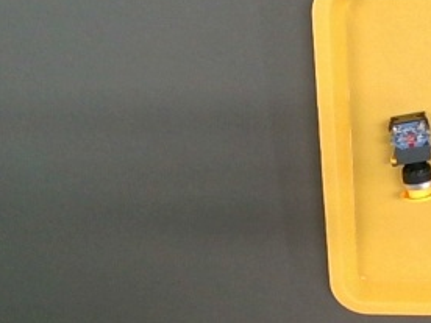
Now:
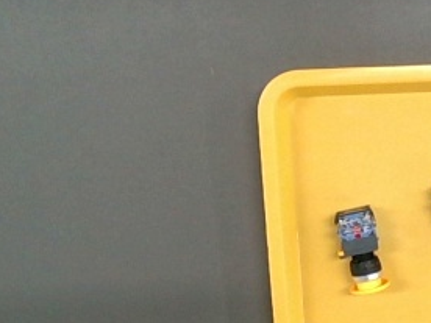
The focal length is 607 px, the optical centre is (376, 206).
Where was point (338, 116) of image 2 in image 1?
[396, 16]
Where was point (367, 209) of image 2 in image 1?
[422, 117]
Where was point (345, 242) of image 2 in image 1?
[398, 150]
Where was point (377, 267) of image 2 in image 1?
[429, 176]
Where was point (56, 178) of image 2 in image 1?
[112, 72]
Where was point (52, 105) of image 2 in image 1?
out of view
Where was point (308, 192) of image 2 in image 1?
[362, 96]
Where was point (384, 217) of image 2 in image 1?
out of view
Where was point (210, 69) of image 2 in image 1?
out of view
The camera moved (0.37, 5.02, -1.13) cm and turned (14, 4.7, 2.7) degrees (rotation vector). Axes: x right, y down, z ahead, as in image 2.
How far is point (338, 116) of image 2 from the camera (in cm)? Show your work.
In image 1: (396, 16)
Lens distortion: small
Without the rotation = (396, 16) rotated by (-14, -4.7, -2.7) degrees = (341, 171)
Parallax in y = 171 - 116 = 55 px
Pixels from centre = 171 - 206 = -35 px
Depth = (focal length * move down - pixels from centre * move ahead) / parallax = (607 * 5.02 - (-35) * (-1.13)) / 55 = (3047.14 - 39.55) / 55 = 3007.59 / 55 = 54.7 cm
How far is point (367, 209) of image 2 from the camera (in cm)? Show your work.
In image 1: (422, 117)
Lens distortion: small
Without the rotation = (422, 117) rotated by (-14, -4.7, -2.7) degrees = (371, 265)
Parallax in y = 265 - 209 = 56 px
Pixels from centre = 265 - 206 = 59 px
Depth = (focal length * move down - pixels from centre * move ahead) / parallax = (607 * 5.02 - 59 * (-1.13)) / 56 = (3047.14 - (-66.67)) / 56 = 3113.81 / 56 = 55.6 cm
